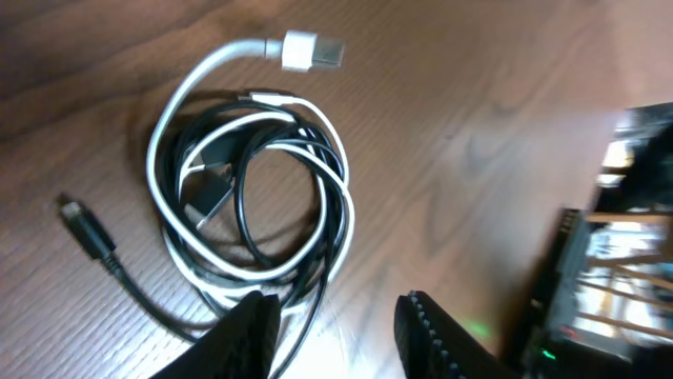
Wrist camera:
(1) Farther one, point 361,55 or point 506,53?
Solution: point 506,53
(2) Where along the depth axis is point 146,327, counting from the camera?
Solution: 16.6 centimetres
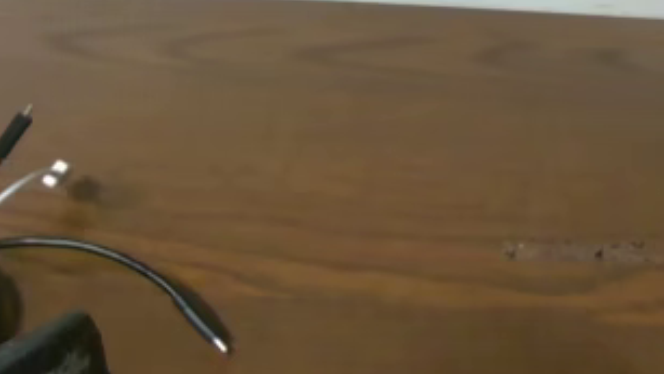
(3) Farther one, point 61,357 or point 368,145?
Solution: point 368,145
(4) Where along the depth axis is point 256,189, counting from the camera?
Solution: 39.8 centimetres
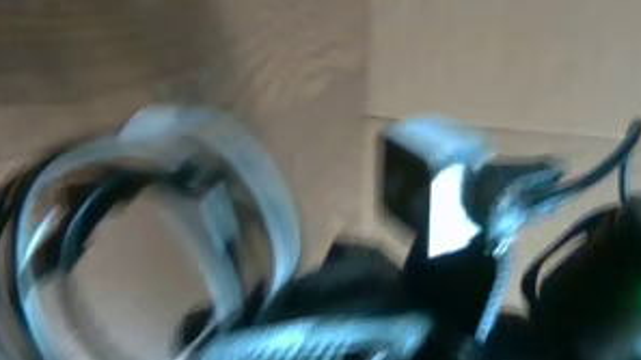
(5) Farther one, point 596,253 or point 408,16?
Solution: point 408,16
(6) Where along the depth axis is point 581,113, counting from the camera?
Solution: 87.5 centimetres
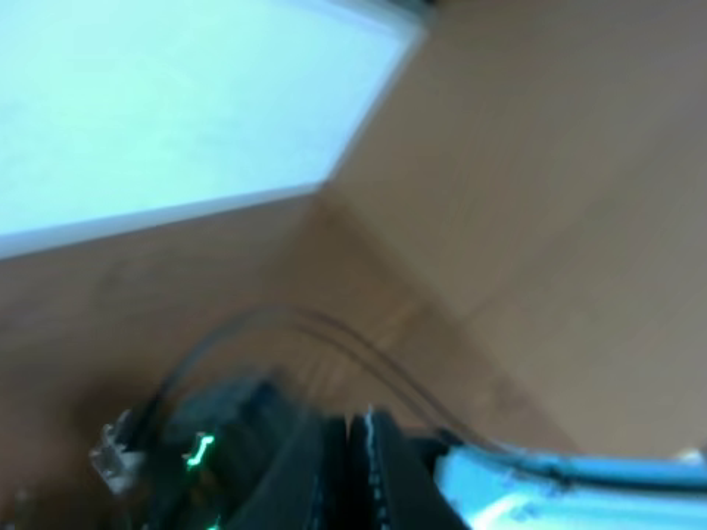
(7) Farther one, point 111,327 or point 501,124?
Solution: point 501,124
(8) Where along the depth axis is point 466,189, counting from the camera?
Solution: 87.5 centimetres
